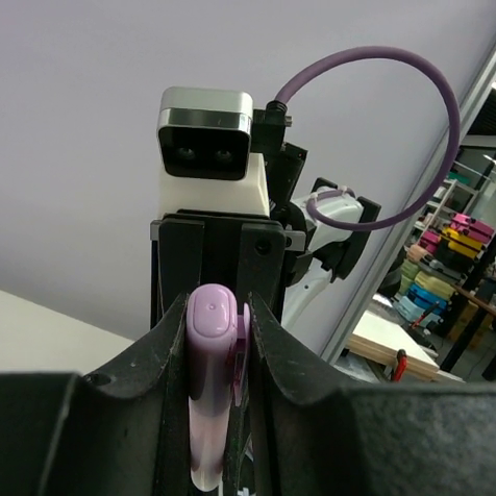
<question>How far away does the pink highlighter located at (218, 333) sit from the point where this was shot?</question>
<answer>4 inches</answer>
